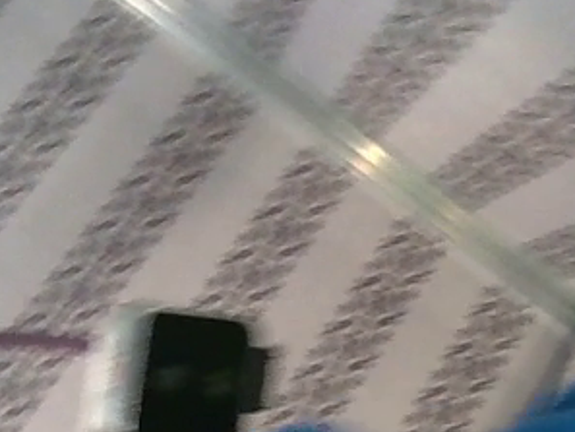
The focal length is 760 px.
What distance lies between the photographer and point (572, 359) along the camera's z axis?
820mm

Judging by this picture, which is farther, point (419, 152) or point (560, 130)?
point (419, 152)

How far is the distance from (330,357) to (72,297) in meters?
0.281

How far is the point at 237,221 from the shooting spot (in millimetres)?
842

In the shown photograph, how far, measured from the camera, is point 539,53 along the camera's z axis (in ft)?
1.938

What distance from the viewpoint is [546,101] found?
63.1cm

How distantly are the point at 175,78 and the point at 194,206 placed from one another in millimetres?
142

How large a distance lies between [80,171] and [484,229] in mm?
449

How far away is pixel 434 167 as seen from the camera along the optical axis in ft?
2.726

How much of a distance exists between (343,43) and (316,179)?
0.577ft

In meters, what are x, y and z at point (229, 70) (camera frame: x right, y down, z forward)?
(-0.063, -0.156, 0.864)

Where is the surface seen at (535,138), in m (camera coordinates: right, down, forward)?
(0.220, -0.068, 0.681)

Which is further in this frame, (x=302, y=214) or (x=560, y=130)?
(x=302, y=214)

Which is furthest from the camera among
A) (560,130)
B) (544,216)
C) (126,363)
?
(544,216)

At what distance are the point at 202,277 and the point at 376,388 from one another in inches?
8.98

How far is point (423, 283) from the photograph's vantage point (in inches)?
34.20

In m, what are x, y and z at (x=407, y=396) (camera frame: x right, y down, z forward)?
(0.136, 0.203, 0.838)

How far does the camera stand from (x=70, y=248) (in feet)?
2.633

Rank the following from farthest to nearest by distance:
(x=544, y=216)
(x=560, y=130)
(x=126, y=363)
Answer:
(x=544, y=216) → (x=560, y=130) → (x=126, y=363)

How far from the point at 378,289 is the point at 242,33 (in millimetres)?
313

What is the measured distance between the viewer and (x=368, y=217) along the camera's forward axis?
0.872m

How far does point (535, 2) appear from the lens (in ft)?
1.819
